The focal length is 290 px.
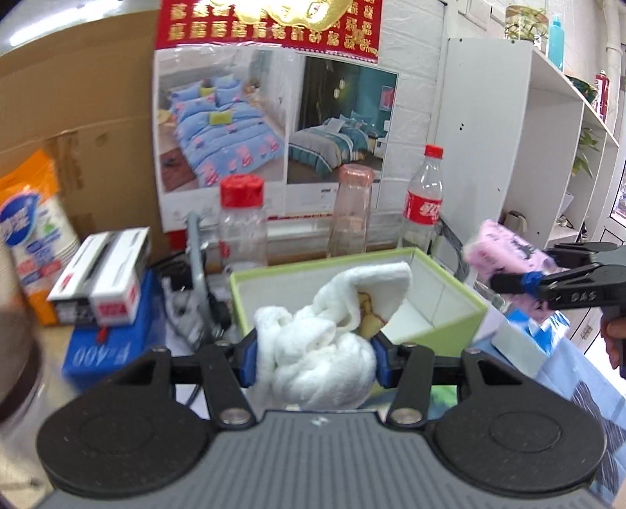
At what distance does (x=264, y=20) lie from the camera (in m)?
0.315

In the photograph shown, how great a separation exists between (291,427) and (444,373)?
2.36 inches

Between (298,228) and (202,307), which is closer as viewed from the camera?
(202,307)

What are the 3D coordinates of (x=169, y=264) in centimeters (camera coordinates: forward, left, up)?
(43.1, 25.1, -0.6)

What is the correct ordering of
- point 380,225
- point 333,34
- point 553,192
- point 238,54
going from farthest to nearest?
point 553,192 → point 380,225 → point 333,34 → point 238,54

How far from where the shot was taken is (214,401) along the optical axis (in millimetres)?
65

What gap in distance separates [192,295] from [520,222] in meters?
0.762

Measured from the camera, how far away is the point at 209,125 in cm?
36.5

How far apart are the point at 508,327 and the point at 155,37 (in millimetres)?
661

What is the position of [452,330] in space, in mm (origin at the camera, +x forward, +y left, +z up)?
(294, -142, -77)

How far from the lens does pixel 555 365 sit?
0.351m

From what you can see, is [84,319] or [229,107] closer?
[84,319]

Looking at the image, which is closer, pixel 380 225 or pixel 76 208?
pixel 76 208

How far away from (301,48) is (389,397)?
1.624 feet

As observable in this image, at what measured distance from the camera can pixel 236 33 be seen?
1.018ft

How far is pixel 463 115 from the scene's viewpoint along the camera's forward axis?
45.9 centimetres

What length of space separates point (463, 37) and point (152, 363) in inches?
25.58

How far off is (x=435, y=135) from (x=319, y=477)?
62.7 centimetres

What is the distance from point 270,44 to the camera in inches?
13.31

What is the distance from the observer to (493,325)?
16.51 inches

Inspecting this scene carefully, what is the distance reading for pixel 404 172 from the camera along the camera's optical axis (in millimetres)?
578

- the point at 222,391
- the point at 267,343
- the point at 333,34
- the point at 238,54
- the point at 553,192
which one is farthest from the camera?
the point at 553,192

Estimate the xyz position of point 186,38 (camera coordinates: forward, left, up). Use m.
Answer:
(0.284, 0.190, 0.309)
